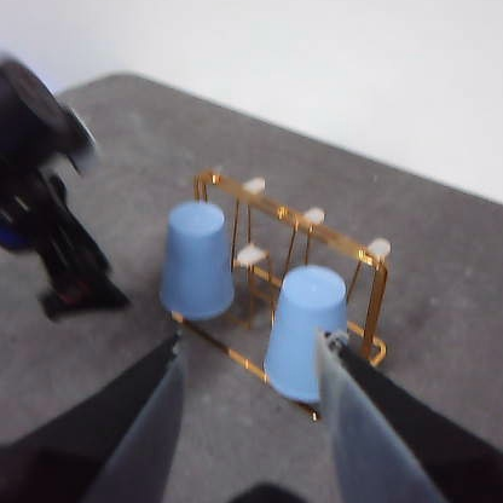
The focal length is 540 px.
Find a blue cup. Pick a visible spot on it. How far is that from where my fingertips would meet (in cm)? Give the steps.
Where the fingertips would meet: at (259, 346), depth ~ 13.4 cm
Blue cup: at (197, 285), depth ~ 54.3 cm
Ahead = object depth - fingertip depth = 54.3 - 13.4 = 40.9 cm
Right of the fingertips ~ -6.2 cm
Down from the fingertips ~ 1.9 cm
Straight-line distance = sqrt(ahead**2 + right**2 + down**2) = sqrt(40.9**2 + (-6.2)**2 + 1.9**2) = 41.4 cm
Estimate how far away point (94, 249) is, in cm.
46.2
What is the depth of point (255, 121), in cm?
101.6
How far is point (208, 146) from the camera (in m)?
0.933
